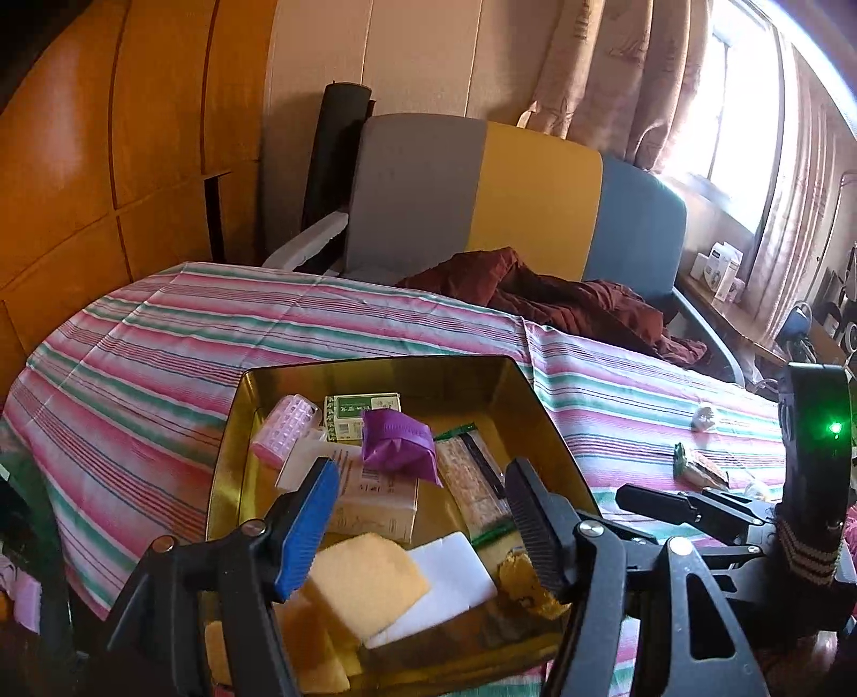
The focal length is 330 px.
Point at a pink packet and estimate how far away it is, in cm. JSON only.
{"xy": [397, 444], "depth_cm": 20.1}
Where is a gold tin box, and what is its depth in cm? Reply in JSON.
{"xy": [492, 642], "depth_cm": 17.5}
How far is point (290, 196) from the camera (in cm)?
116.3
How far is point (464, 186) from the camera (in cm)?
85.0
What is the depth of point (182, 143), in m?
0.60
